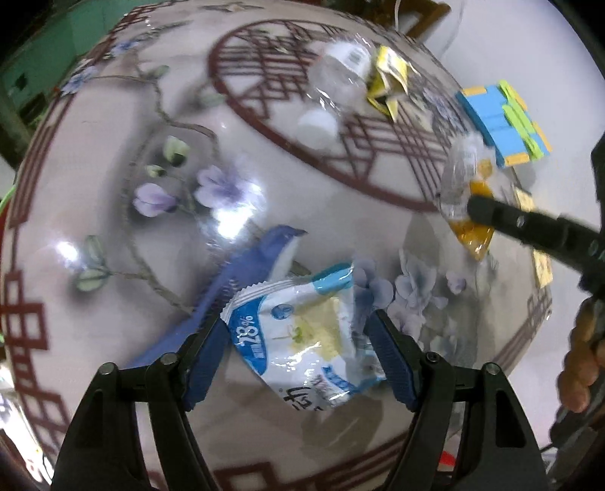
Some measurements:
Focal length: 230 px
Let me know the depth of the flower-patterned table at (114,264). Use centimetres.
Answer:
Somewhere near 11.6 centimetres.
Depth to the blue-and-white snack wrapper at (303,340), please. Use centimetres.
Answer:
Roughly 11.4 centimetres from the viewpoint.
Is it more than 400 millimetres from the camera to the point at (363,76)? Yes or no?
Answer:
No.
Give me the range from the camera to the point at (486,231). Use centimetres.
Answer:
Roughly 11.1 centimetres from the viewpoint.
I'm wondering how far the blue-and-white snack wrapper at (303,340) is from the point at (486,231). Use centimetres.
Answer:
They're about 13.0 centimetres apart.
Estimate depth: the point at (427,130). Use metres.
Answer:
The depth is 0.250 metres.
